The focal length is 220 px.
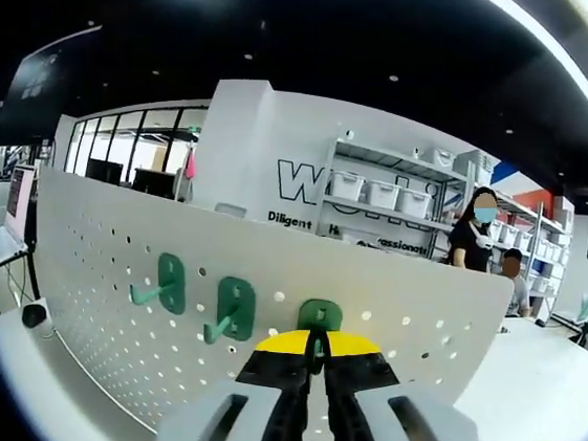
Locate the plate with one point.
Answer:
(92, 251)

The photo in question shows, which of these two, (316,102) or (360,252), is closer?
(360,252)

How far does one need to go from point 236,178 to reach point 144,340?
249.5 cm

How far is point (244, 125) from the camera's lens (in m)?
2.474

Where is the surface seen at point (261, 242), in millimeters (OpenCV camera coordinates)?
(-18, 12, 120)

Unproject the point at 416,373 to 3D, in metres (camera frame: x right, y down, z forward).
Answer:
(0.082, 0.106, 0.109)

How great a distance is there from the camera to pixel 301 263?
117 millimetres

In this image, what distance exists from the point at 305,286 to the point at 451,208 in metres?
2.892

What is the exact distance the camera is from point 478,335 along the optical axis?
100 mm

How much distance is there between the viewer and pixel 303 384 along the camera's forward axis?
2.29 inches

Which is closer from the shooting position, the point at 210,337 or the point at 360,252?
the point at 210,337

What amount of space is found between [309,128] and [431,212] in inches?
73.31

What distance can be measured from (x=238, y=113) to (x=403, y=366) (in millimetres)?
2869

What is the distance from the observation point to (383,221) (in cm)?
242.2

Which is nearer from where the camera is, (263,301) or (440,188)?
(263,301)

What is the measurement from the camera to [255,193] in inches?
103.97

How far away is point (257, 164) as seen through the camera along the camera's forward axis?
262.9cm

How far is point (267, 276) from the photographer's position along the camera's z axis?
0.120 m
